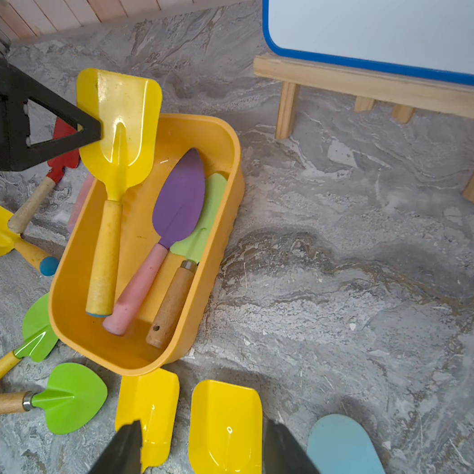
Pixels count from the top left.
in this photo, which way does the purple shovel at [180, 197] have to slide to end up at the yellow shovel at [108, 235]: right or left?

left

On screen, is the purple shovel at [180, 197] positioned down or up compared with the storage box at [126, 362]?

up

In image coordinates, is the end effector's position left of the storage box at [126, 362]?

no

What vertical direction in the picture is the storage box at [126, 362] from the yellow shovel at [108, 235], up or down?

down

